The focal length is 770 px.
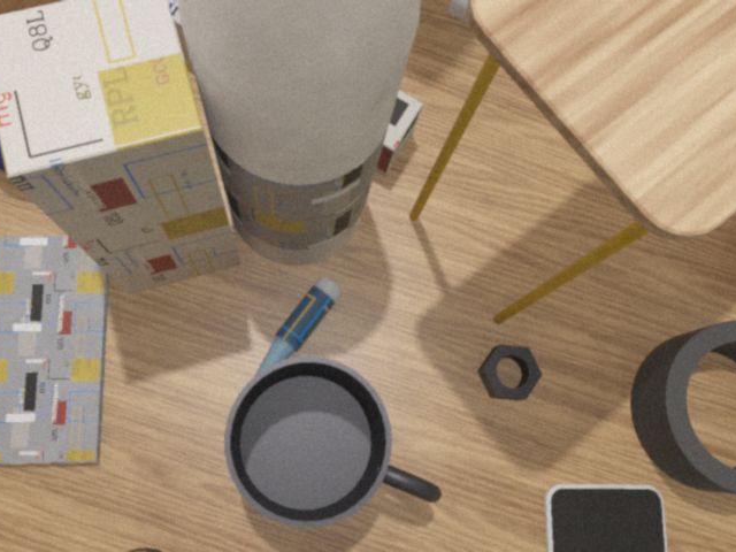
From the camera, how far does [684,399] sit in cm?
45.0

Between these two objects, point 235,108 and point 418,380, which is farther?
point 418,380

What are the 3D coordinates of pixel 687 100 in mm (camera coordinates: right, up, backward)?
(99, 55, -243)

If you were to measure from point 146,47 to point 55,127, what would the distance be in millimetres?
45

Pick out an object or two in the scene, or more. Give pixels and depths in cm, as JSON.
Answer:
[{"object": "marker", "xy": [301, 322], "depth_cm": 46.8}, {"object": "mug", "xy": [313, 444], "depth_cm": 46.7}, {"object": "nut", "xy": [526, 368], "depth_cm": 48.2}]

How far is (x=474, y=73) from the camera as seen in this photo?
1.762ft

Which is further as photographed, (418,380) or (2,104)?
(418,380)

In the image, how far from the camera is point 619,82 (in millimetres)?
242

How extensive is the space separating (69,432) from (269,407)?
0.389 feet

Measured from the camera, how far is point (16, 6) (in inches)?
19.00

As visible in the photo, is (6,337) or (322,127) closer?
(322,127)

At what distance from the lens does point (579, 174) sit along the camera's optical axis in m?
0.53

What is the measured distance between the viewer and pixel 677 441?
444 millimetres

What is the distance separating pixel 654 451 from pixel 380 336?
182 millimetres

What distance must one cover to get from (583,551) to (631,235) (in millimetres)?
246

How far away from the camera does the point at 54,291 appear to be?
0.47 metres

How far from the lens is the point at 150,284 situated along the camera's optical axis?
0.47 meters

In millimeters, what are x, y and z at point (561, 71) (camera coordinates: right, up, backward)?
(60, 64, -241)
